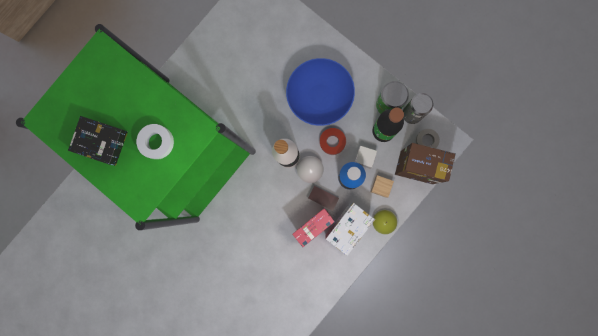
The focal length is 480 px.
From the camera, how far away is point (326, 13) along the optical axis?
203.0 centimetres

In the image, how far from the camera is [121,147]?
89.7 centimetres

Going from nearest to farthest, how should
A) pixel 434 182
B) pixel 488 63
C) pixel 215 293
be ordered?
pixel 434 182 → pixel 215 293 → pixel 488 63

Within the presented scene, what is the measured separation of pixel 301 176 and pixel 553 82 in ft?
4.324

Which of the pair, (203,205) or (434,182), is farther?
(203,205)

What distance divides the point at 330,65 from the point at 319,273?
538 mm

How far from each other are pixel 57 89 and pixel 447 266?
155.4cm

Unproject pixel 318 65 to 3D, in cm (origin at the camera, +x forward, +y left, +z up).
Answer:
(125.2, -4.9, 26.6)

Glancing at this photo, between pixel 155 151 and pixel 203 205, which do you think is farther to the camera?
pixel 203 205

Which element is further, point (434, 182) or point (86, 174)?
point (434, 182)

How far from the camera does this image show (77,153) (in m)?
0.877

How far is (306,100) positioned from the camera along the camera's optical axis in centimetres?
128.0

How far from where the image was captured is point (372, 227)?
4.103ft

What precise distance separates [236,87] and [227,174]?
0.237 metres

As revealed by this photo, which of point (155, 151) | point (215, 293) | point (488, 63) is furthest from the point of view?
point (488, 63)

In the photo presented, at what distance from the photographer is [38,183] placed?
204.2cm

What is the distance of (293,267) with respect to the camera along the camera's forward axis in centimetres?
125.4

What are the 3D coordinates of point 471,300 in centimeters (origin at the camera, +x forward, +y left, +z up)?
(190.9, -68.3, -52.4)

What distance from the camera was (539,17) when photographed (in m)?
1.979

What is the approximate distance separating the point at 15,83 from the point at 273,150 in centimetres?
154.0

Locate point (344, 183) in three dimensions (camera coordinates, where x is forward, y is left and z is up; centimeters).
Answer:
(113.4, -10.6, -3.5)

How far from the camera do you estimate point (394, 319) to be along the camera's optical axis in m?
1.919

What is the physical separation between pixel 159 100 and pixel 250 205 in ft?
1.477
